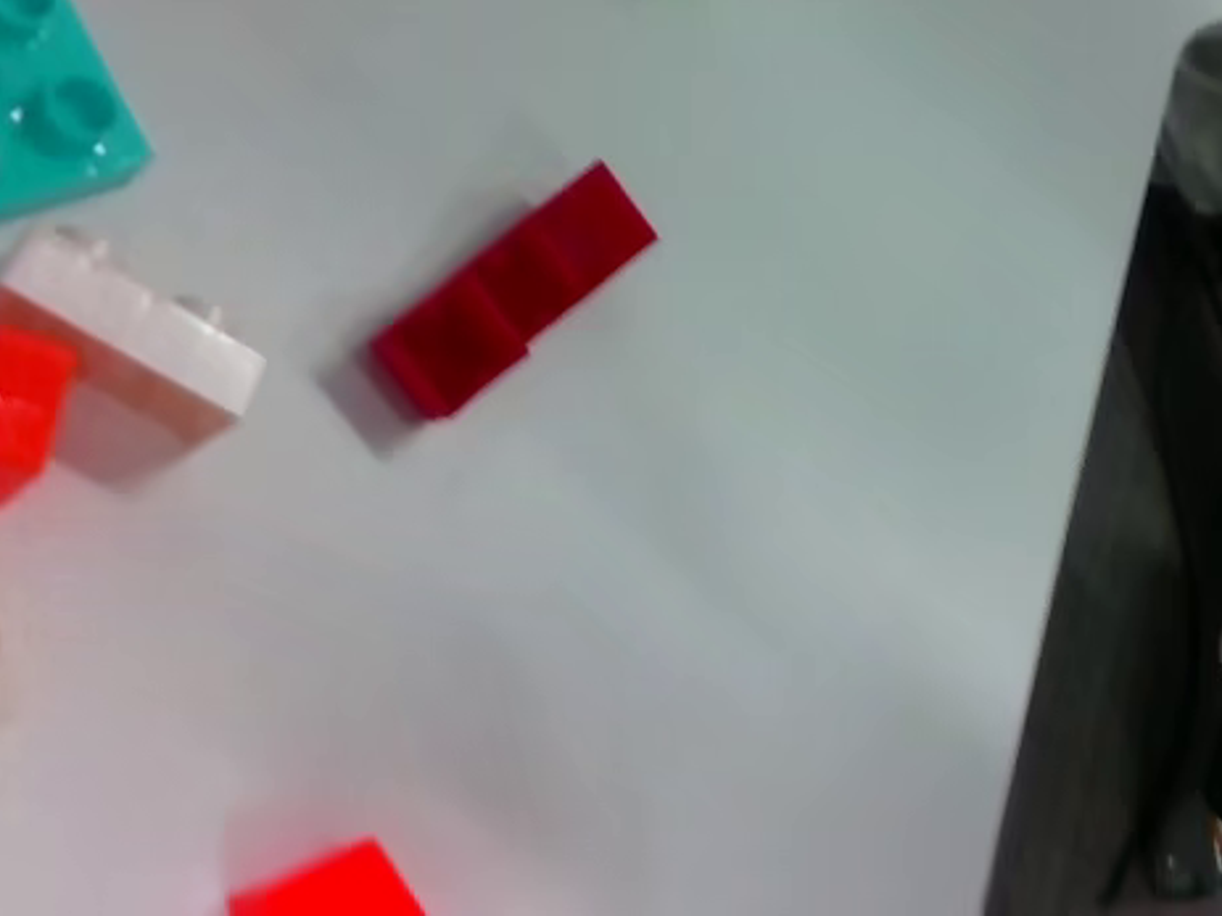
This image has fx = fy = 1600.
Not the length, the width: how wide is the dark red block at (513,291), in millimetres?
approximately 15 millimetres

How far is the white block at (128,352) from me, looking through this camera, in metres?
approximately 0.190 metres

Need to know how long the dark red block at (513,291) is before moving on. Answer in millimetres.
approximately 48 millimetres

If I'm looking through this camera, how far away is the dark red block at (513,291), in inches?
approximately 9.2 inches

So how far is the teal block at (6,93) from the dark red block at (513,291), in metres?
approximately 0.072 metres

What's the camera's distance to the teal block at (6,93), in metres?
approximately 0.197 metres

